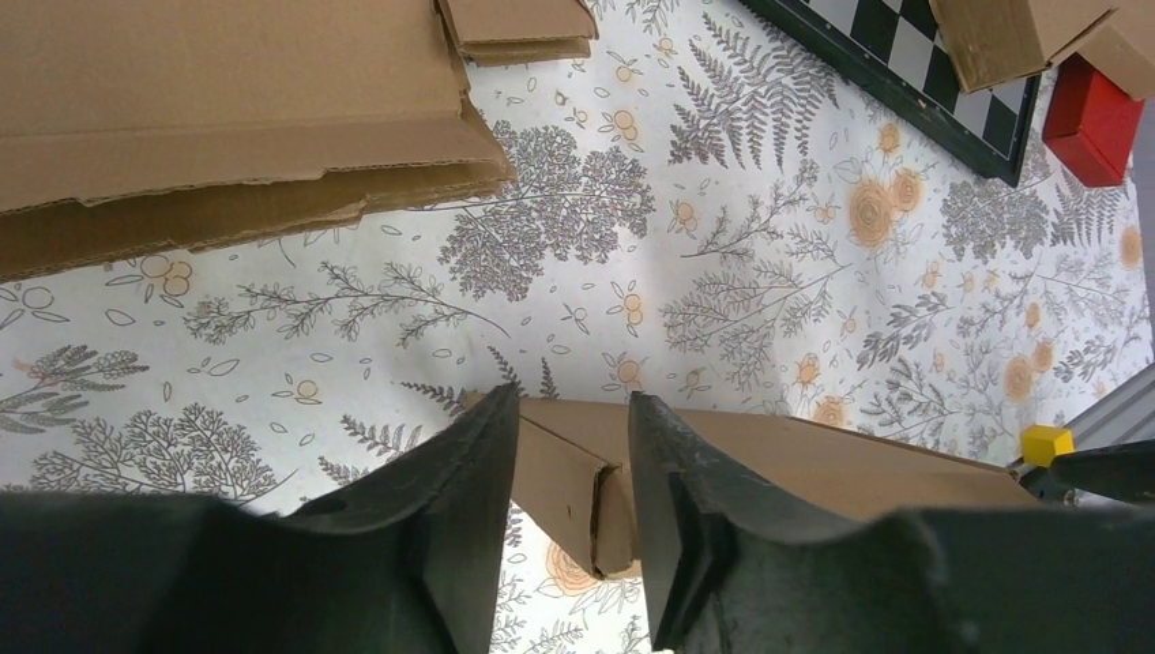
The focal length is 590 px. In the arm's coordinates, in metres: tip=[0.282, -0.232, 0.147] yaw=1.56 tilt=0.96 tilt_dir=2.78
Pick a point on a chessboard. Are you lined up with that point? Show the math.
Chessboard: at (876, 40)
Going straight down, the gripper lands at: (444, 373)
Offset right in the picture ≈ 0.259 m
Offset up in the picture ≈ 0.203 m
Picture right, in the arm's axes = (cos(yaw), sin(yaw)) = (cos(1.56), sin(1.56)) = (0.011, 1.000)
Picture up, in the arm's axes = (-sin(yaw), cos(yaw)) = (-1.000, 0.011)
Move = offset right × picture right + offset up × picture up = 0.259 × (0.011, 1.000) + 0.203 × (-1.000, 0.011) = (-0.200, 0.261) m
New position = tip + move = (0.282, -0.232) + (-0.200, 0.261) = (0.082, 0.029) m
Length of the move = √((-0.200)² + 0.261²) = 0.329 m
Lined up (within 0.02 m)? 0.329 ≥ 0.02, so no
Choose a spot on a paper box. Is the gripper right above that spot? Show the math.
Paper box: at (1008, 37)
Going straight down, the gripper lands at: (444, 373)
Offset right in the picture ≈ 0.333 m
Offset up in the picture ≈ 0.206 m
Picture right, in the arm's axes = (cos(yaw), sin(yaw)) = (cos(1.56), sin(1.56)) = (0.011, 1.000)
Picture up, in the arm's axes = (-sin(yaw), cos(yaw)) = (-1.000, 0.011)
Move = offset right × picture right + offset up × picture up = 0.333 × (0.011, 1.000) + 0.206 × (-1.000, 0.011) = (-0.202, 0.335) m
New position = tip + move = (0.282, -0.232) + (-0.202, 0.335) = (0.080, 0.103) m
Length of the move = √((-0.202)² + 0.335²) = 0.391 m
Lined up (within 0.02 m)? 0.391 ≥ 0.02, so no
